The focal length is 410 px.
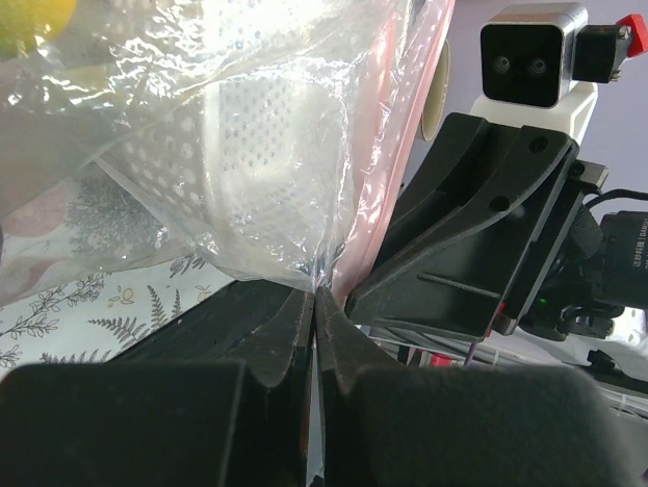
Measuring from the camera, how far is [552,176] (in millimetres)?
181

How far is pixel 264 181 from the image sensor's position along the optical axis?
0.161 meters

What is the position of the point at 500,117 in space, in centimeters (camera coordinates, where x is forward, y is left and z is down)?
(21.4, -9.3, -6.6)

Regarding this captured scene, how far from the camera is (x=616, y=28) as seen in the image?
17.8 centimetres

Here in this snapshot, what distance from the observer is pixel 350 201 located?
0.156 m

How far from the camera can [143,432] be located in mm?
30

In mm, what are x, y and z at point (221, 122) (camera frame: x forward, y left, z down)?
(150, 38, -45)

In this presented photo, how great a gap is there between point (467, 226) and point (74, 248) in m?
0.195

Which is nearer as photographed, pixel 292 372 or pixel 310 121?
pixel 292 372

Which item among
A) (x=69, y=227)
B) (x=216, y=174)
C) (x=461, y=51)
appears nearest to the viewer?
(x=216, y=174)

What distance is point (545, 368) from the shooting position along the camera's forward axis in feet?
0.112

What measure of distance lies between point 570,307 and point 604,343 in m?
0.159

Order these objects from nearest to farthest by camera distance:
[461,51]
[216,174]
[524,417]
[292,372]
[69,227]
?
[524,417]
[292,372]
[216,174]
[69,227]
[461,51]

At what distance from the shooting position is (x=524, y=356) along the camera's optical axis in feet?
2.449

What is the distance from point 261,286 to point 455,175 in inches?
10.08

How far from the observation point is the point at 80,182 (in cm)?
20.6

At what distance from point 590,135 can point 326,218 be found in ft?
2.047

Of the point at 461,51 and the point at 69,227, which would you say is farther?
the point at 461,51

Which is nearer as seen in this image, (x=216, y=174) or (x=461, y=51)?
(x=216, y=174)

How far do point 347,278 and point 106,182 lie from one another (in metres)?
0.149

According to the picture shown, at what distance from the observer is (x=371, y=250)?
162mm

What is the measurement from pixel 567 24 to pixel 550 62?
0.016 meters

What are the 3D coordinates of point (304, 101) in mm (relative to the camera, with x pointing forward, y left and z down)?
(160, 8, -56)
